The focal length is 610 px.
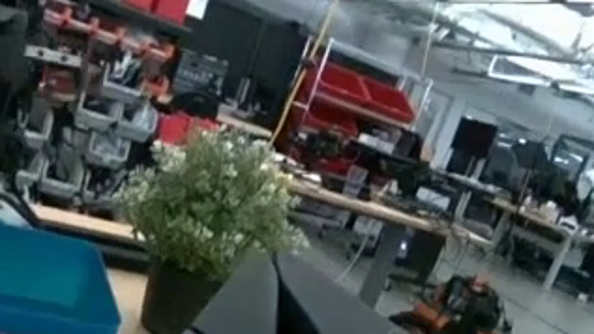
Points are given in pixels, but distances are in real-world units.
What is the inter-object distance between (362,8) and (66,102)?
332.9cm

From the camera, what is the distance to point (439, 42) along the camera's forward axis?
205.96 inches

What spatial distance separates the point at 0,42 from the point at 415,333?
2597 mm

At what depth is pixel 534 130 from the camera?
525.0cm

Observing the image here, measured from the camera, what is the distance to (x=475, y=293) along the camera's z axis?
9.177 feet

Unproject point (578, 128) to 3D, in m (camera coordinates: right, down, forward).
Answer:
(2.267, -0.312, 5.305)

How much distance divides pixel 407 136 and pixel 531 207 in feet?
5.658

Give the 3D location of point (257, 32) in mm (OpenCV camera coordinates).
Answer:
(-306, -991, 4495)

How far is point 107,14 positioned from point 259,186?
69.41 inches

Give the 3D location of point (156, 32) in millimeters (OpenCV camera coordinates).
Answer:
(-526, -497, 2200)

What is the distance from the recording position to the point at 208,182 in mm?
541

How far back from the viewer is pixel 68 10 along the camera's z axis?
2.037 metres

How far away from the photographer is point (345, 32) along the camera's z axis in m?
4.939

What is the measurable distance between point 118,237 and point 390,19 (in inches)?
179.88

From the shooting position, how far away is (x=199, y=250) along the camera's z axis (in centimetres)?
52.7

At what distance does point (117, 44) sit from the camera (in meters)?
2.084

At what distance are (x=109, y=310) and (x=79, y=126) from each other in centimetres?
179.8

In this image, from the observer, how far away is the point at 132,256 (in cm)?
72.9

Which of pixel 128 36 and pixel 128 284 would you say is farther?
pixel 128 36
